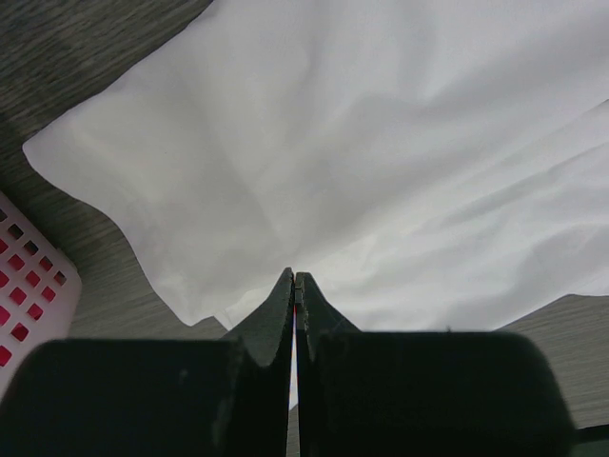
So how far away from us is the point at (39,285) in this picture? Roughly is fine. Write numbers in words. One hundred seventy-nine millimetres.
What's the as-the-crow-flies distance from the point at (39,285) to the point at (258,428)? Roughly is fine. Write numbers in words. One hundred seventy-seven millimetres.
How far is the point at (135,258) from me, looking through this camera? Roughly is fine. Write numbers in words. Two hundred fourteen millimetres.
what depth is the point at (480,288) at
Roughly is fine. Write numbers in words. Two hundred two millimetres.
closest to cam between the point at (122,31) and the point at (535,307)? The point at (122,31).
